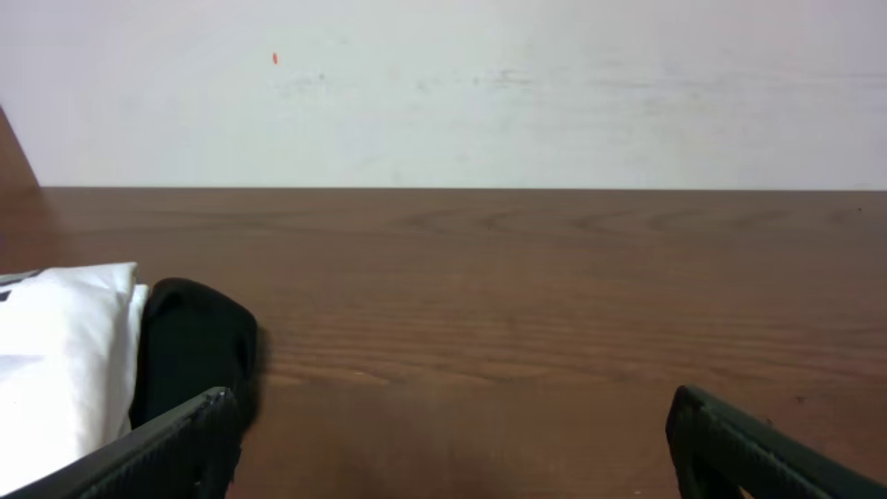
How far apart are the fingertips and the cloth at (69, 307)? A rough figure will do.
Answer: ~0.27 m.
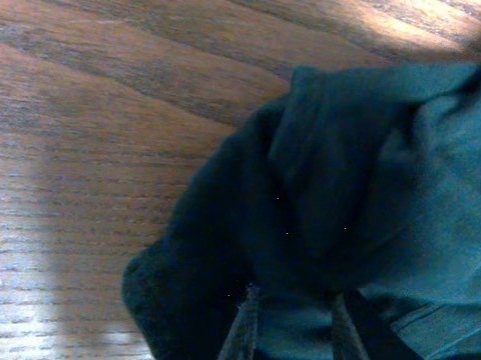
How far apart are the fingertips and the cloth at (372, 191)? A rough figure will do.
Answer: ~0.04 m.
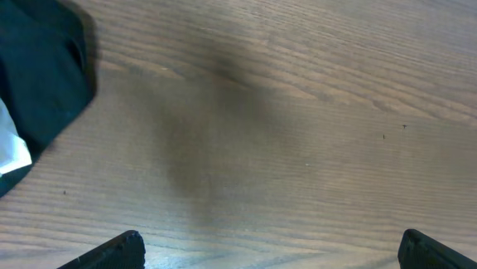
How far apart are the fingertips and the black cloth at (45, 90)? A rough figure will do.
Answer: ~0.25 m.
